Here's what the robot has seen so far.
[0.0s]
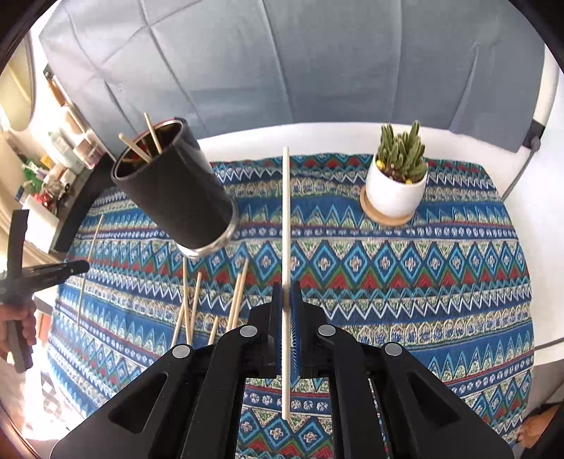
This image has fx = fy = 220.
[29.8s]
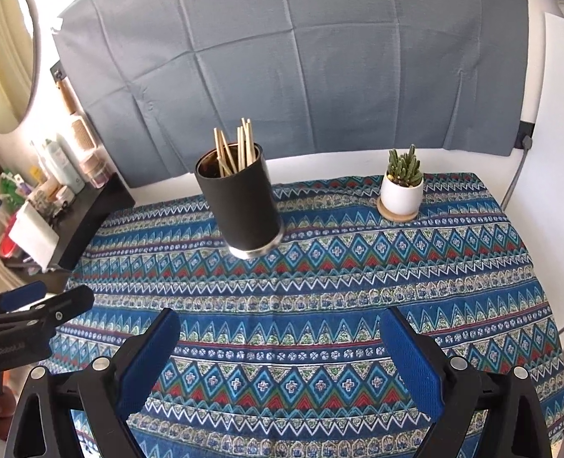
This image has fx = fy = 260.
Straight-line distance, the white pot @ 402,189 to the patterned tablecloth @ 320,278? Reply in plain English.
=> Around 20.1 cm, point to point.
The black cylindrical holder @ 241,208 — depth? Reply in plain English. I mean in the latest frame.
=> Maybe 37.3 cm.
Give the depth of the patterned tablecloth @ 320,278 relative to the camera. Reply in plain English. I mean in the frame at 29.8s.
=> It's about 38.6 cm away.
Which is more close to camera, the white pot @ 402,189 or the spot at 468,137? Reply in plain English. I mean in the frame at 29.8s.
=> The white pot @ 402,189 is nearer.
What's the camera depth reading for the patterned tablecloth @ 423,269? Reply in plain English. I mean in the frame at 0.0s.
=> Roughly 22.7 cm.
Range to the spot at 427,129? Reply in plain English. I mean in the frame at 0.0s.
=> 33.9 cm or so.
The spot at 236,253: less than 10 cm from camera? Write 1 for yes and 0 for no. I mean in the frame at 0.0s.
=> 0
